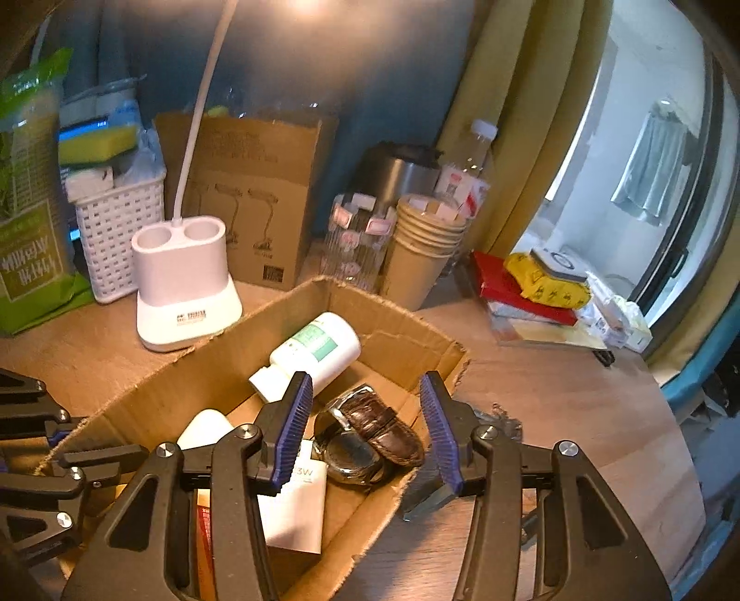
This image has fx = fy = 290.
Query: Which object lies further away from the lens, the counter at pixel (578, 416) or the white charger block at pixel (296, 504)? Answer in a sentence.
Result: The counter is further.
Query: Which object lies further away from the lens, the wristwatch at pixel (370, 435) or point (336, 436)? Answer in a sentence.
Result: Point (336, 436) is further.
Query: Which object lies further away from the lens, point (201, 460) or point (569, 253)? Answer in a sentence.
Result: Point (569, 253) is further.
